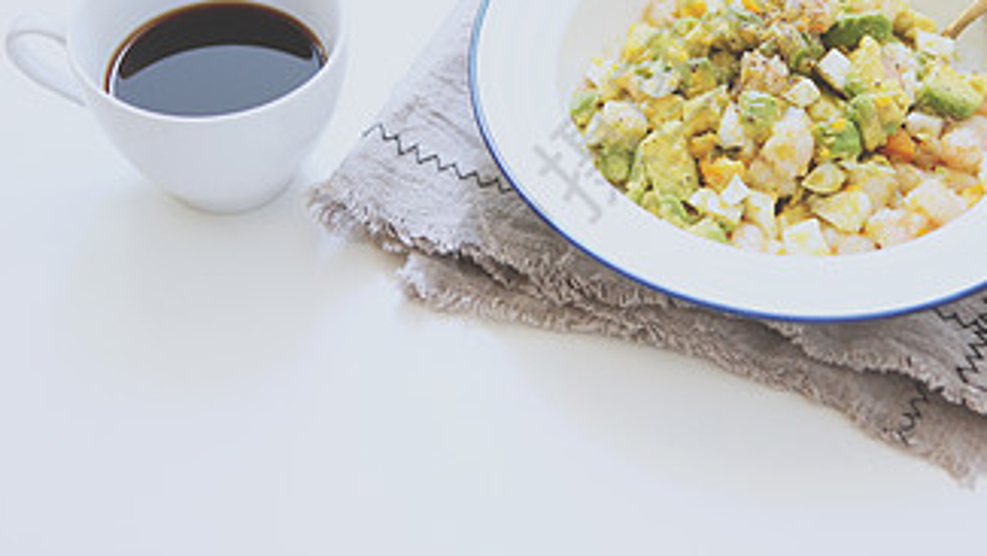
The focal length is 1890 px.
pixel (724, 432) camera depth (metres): 0.63
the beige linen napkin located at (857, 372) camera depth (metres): 0.64
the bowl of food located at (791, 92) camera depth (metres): 0.68
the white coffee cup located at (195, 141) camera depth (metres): 0.62
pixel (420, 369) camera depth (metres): 0.64
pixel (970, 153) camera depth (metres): 0.68
